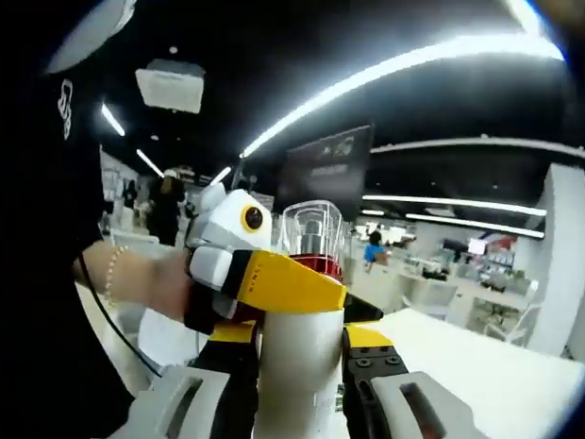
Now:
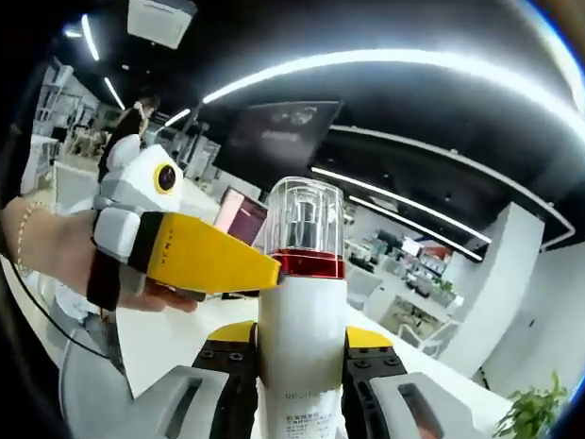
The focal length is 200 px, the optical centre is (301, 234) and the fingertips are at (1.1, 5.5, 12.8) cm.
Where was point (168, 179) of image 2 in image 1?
[255, 219]
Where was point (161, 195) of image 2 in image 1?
[250, 234]
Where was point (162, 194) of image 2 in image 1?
[251, 233]
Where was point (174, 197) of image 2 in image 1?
[262, 235]
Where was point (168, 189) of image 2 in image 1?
[256, 228]
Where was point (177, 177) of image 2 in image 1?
[265, 217]
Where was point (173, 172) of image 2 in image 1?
[259, 212]
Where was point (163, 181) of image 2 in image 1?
[250, 221]
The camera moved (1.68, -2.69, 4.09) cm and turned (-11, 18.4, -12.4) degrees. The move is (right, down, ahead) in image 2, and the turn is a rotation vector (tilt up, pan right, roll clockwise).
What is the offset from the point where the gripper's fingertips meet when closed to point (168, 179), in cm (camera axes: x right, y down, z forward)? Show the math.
Same point in image 1: (255, 219)
Lens distortion: too large to triangulate
Depth: about 13.8 cm
Right of the camera: about -11.3 cm
Down from the camera: about -4.7 cm
From the fingertips = (right, down, depth) - fingertips = (-11.3, -4.7, 13.8) - (1.1, 5.5, 12.8) = (-12.4, -10.2, 1.0) cm
Between the fingers? no
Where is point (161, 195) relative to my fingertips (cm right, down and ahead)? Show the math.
Same point in image 1: (250, 234)
Lens distortion: too large to triangulate
Depth: about 13.4 cm
Right of the camera: about -11.6 cm
Down from the camera: about -3.2 cm
From the fingertips = (right, down, depth) - fingertips = (-11.6, -3.2, 13.4) - (1.1, 5.5, 12.8) = (-12.7, -8.7, 0.6) cm
Between the fingers? no
